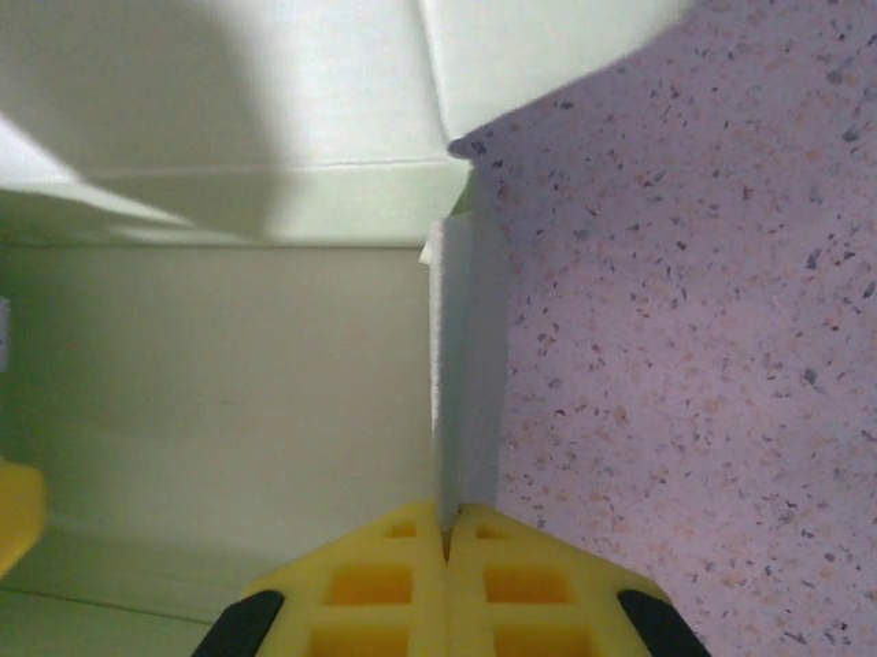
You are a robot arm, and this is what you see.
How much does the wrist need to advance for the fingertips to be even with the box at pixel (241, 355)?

50 millimetres

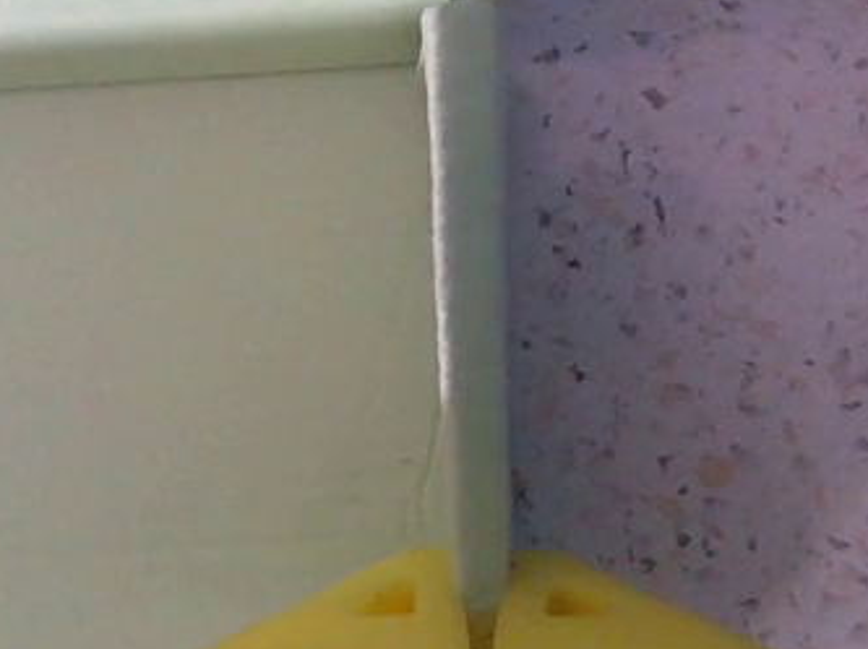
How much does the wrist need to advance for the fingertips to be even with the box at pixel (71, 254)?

42 millimetres

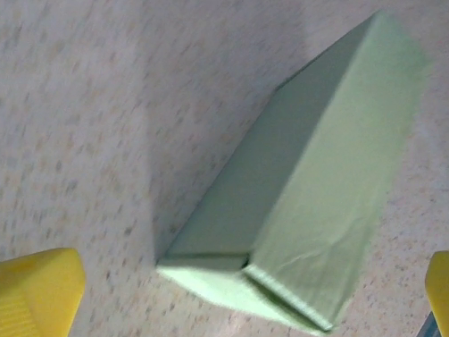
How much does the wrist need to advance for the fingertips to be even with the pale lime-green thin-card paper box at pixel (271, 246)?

16 millimetres

